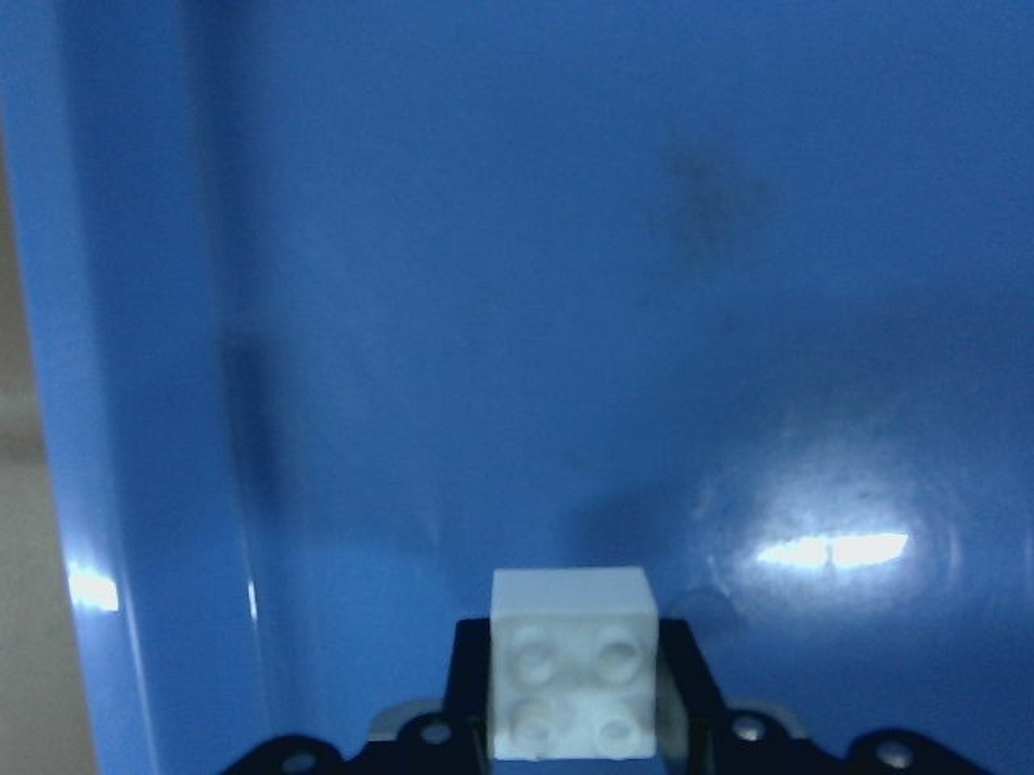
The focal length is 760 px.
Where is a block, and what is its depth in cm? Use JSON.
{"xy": [572, 628], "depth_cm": 13.8}
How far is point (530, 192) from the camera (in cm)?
16.4
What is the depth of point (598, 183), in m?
0.163
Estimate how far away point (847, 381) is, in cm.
17.1
